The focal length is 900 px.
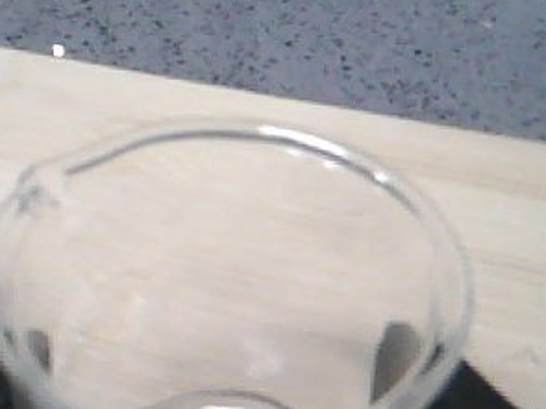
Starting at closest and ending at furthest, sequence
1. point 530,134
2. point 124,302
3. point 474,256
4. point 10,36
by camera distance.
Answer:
point 124,302 < point 474,256 < point 530,134 < point 10,36

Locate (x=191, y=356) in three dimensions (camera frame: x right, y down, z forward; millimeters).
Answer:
(-14, 25, 152)

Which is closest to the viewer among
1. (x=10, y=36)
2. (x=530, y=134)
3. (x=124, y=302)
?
(x=124, y=302)

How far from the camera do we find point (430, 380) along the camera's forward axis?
0.330ft

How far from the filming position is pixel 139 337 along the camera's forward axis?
151 mm

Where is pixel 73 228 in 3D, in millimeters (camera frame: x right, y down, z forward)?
(-29, 4, 131)

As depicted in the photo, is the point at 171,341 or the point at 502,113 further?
the point at 502,113

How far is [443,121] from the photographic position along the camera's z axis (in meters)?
0.227

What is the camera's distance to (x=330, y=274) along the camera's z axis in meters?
0.169

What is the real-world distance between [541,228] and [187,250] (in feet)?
0.224

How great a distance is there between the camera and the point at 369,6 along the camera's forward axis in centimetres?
26.2

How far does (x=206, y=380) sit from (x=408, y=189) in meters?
0.057

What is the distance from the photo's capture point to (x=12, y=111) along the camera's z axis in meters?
0.199

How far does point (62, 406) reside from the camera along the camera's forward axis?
105mm

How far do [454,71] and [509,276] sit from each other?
0.285 ft

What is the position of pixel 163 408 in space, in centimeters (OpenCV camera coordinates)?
(-1.7, 3.2, 14.6)

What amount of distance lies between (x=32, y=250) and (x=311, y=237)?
0.210 ft

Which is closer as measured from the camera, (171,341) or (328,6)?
(171,341)

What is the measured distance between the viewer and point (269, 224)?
173 mm

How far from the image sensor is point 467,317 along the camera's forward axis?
0.516 feet

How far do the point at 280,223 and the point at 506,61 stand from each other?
0.330 feet

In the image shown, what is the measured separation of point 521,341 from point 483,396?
0.211 feet

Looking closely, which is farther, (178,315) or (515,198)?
(515,198)
